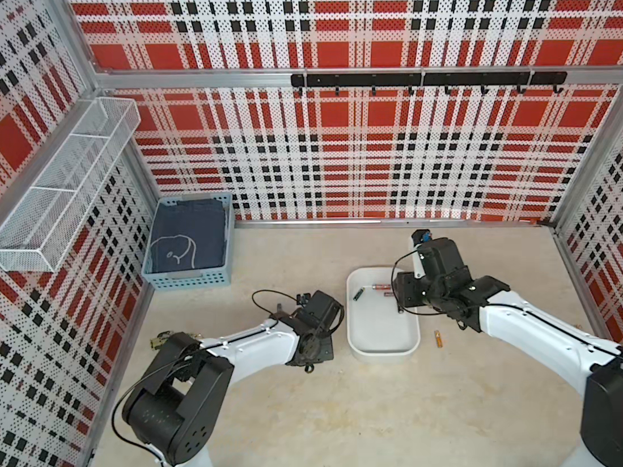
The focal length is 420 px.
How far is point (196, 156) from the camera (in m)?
1.105
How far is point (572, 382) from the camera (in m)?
0.506
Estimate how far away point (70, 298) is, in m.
0.853
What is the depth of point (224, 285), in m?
1.081
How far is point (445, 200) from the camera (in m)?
1.255
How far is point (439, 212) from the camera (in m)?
1.277
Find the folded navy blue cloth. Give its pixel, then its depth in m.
(187, 234), 1.098 m
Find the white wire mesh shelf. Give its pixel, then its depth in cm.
(37, 237), 69.4 cm
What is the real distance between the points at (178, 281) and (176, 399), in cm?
61.6
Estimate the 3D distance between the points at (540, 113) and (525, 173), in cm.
18.5
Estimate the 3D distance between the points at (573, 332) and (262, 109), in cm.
82.0
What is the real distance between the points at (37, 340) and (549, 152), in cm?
123.3
